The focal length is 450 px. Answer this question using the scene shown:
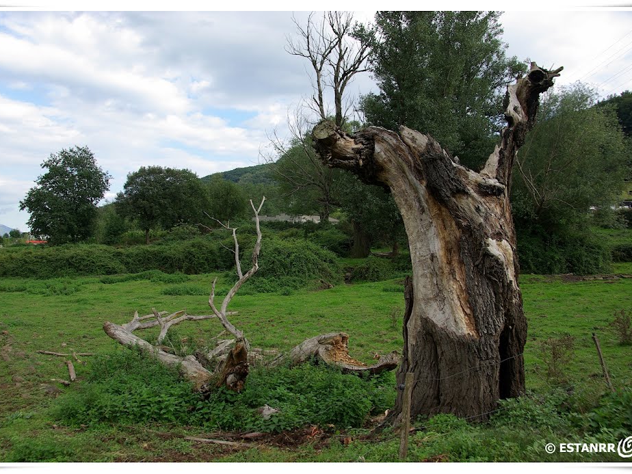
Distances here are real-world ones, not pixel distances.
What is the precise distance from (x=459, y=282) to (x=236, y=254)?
13.3ft

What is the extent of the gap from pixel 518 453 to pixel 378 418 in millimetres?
2096

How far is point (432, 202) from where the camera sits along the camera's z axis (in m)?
5.30

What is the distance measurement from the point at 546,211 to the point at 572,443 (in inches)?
790

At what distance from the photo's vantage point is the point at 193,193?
3687cm

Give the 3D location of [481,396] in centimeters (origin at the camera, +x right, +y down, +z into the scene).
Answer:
(178, 172, 493)

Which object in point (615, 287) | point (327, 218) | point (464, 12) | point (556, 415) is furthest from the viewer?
point (327, 218)

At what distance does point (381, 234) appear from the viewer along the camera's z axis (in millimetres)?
23431

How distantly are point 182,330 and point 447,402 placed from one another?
7515mm

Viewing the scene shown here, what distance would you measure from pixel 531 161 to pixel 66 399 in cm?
2148

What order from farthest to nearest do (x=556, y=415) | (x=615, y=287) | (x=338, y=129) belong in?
(x=615, y=287) → (x=338, y=129) → (x=556, y=415)

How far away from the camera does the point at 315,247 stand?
2074cm

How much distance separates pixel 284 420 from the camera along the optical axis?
5365 mm

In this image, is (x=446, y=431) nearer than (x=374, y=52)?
Yes

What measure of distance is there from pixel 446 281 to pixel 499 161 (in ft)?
5.97

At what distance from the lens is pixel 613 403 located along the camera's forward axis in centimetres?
440

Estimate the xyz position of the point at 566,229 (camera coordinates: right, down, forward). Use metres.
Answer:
(12.10, -0.36, 22.18)

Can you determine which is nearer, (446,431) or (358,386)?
(446,431)

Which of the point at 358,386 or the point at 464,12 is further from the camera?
the point at 464,12

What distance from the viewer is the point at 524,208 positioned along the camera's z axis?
20.5m

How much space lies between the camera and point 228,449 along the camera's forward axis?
485 cm

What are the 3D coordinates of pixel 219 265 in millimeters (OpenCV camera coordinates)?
(-5345, 1548, 24961)

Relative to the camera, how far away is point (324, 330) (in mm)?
10693
